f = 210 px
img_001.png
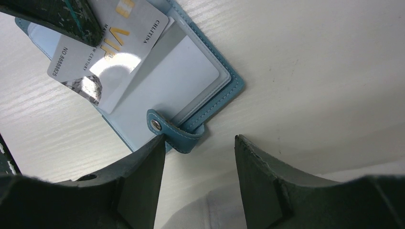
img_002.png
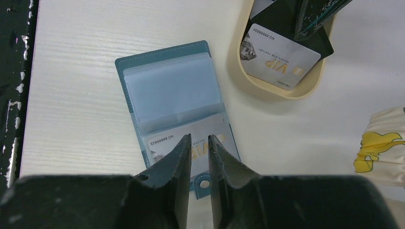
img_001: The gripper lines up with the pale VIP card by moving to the left.
